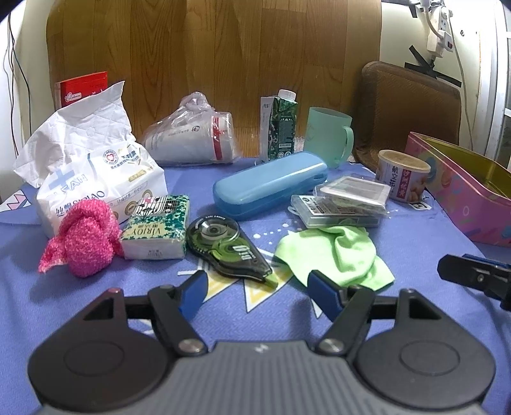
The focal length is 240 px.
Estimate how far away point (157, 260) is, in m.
0.185
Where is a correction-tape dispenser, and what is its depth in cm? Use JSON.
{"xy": [228, 249], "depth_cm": 18.8}
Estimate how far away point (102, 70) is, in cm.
34.4
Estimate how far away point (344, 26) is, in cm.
35.1
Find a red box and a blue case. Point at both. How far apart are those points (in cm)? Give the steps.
Red box: pixel (81, 88), depth ≈ 25.3 cm
Blue case: pixel (271, 183), depth ≈ 24.8 cm
Gap in the image plane ≈ 34.2 cm
Depth gap = 25.3 - 24.8 = 0.5 cm
Total distance = √(gap in the image plane² + depth gap²) = √(34.2² + 0.5²) = 34.2 cm
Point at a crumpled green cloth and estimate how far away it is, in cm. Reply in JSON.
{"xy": [338, 252], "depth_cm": 19.4}
